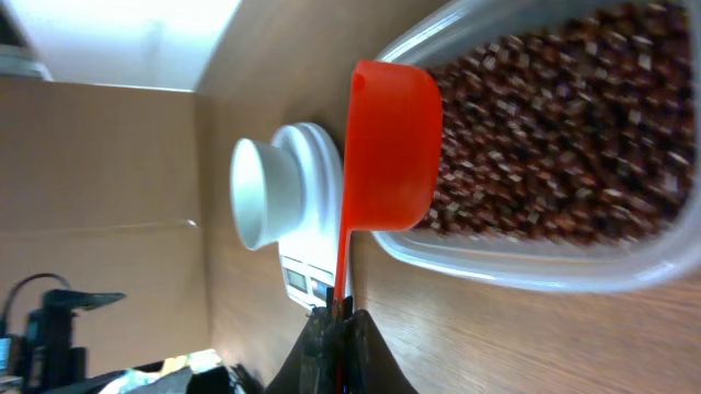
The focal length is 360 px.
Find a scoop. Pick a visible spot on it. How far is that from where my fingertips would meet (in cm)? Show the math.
Where the fingertips would meet: pixel (346, 327), depth ≈ 9.5 cm
Scoop: pixel (395, 111), depth ≈ 9.9 cm
Forward = object depth − fingertip depth = 9.9 − 9.5 = 0.4 cm
Right of the fingertips ≈ 1.4 cm
Down from the fingertips ≈ -5.9 cm
Distance = √(forward² + right² + down²) = √(0.4² + 1.4² + (-5.9)²) = 6.1 cm
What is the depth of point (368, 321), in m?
0.083
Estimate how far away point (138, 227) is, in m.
1.045
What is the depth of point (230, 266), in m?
0.833
